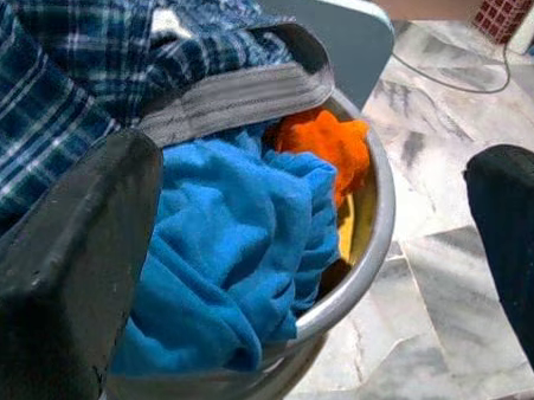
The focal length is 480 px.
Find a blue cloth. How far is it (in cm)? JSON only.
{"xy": [244, 242], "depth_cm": 24.2}
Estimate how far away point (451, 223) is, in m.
1.16
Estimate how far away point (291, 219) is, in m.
0.25
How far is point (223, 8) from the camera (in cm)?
33.8
